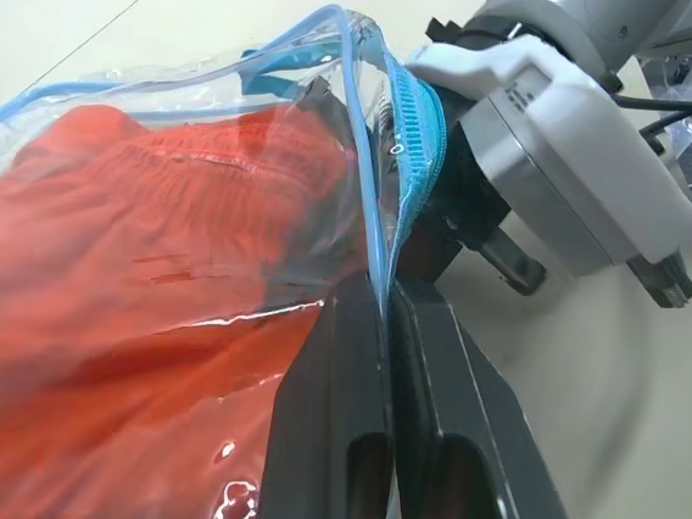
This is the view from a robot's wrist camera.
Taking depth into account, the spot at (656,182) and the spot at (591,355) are 106 millimeters apart.
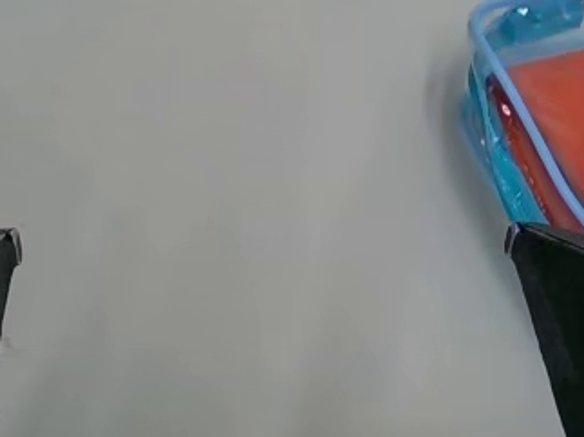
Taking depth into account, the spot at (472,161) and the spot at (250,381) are 131 millimeters apart.
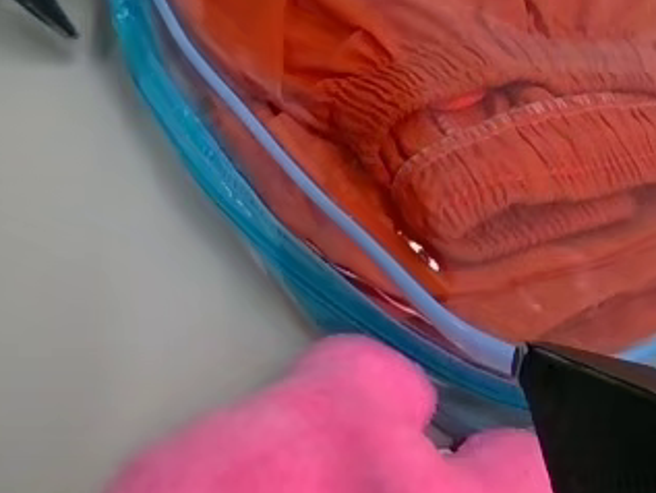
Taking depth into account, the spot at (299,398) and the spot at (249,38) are 130 millimeters apart.
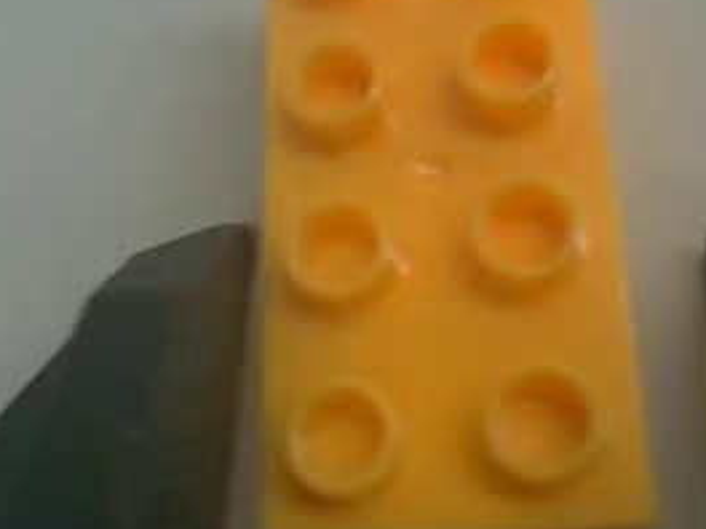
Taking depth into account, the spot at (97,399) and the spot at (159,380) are 4 millimeters apart.
